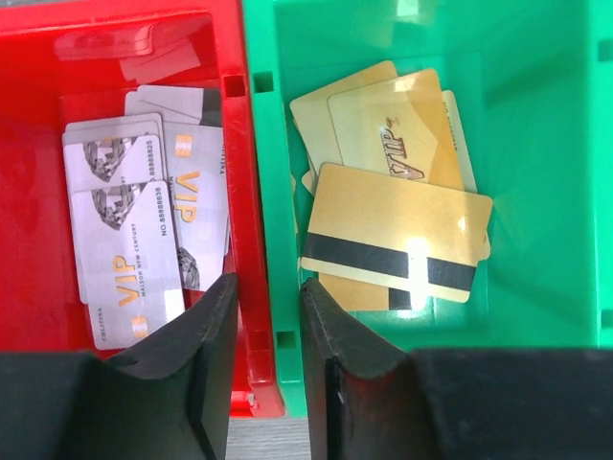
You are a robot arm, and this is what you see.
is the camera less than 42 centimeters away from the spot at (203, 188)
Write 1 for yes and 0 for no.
1
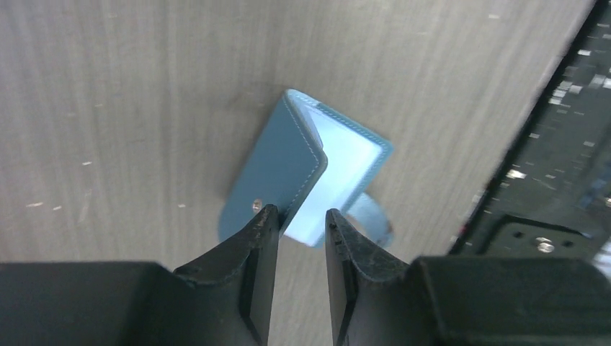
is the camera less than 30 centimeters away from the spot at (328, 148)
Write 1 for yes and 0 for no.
1
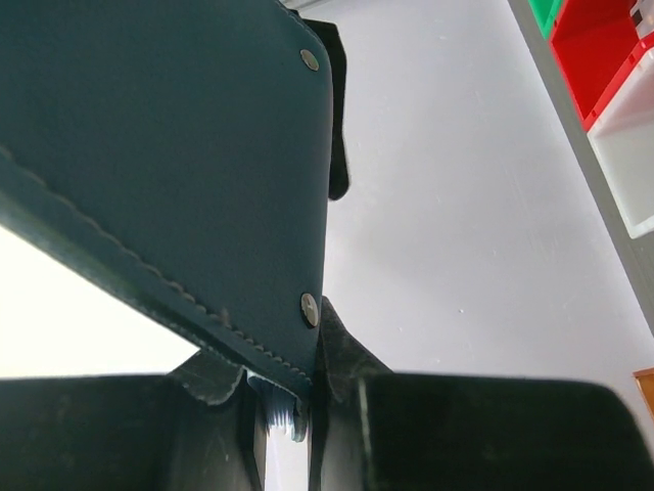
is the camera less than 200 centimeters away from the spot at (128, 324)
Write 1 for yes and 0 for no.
1
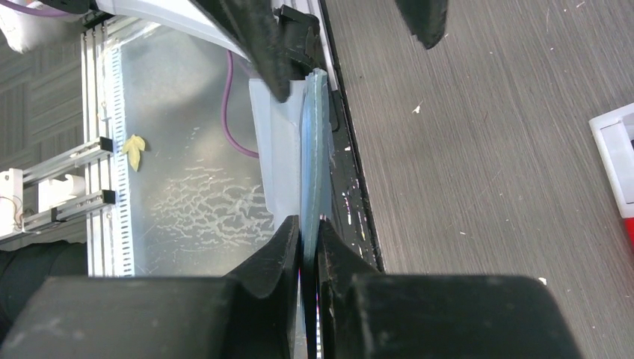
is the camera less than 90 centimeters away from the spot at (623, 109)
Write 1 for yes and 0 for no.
1
